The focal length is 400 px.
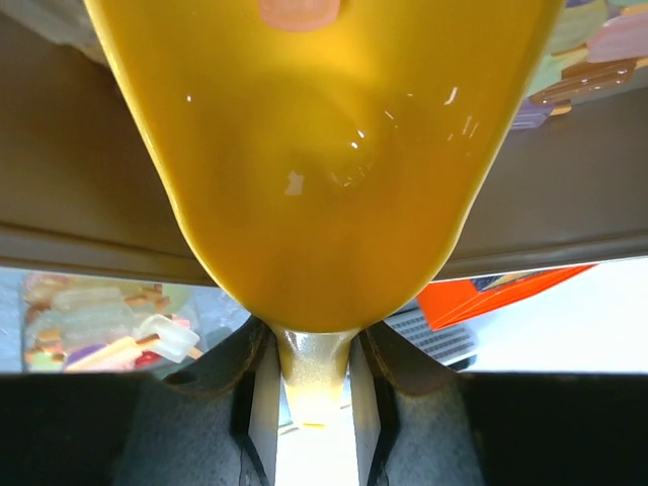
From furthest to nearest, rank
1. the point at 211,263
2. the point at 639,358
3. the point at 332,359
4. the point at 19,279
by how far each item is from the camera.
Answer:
1. the point at 639,358
2. the point at 19,279
3. the point at 332,359
4. the point at 211,263

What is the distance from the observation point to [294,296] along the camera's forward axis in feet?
0.309

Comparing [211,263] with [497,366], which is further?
[497,366]

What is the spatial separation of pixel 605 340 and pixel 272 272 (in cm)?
66.5

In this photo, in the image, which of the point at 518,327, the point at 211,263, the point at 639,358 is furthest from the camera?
the point at 518,327

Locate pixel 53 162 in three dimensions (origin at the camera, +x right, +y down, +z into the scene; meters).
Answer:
(-0.087, -0.026, 0.127)

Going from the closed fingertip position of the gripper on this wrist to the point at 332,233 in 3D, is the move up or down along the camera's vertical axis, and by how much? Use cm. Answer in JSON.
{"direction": "up", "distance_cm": 2.3}

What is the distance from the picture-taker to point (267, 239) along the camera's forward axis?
0.093 meters

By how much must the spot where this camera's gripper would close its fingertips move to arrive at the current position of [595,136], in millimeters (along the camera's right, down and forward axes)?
(118, -66, 16)

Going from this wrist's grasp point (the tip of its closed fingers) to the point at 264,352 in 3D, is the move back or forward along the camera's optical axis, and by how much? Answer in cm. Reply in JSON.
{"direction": "back", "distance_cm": 5.9}

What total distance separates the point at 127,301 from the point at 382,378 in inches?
4.88

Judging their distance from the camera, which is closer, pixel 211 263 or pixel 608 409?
pixel 608 409

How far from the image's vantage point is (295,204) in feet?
0.307

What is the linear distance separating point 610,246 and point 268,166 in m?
0.150

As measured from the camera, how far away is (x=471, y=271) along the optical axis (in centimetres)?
17.5

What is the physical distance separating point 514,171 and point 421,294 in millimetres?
359

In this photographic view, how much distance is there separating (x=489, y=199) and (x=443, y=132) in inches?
4.30

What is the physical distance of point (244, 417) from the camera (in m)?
0.060

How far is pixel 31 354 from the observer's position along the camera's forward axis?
153 mm

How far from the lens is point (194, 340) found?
0.599 ft

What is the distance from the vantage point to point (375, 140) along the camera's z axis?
0.282ft

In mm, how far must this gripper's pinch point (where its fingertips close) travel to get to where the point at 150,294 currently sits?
73

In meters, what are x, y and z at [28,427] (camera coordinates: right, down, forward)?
(-0.023, 0.014, 0.031)

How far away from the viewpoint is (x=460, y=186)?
0.081 meters

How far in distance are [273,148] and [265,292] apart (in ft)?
0.108

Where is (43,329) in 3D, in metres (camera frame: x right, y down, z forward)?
(-0.110, 0.034, 0.154)

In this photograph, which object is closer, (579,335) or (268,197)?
(268,197)
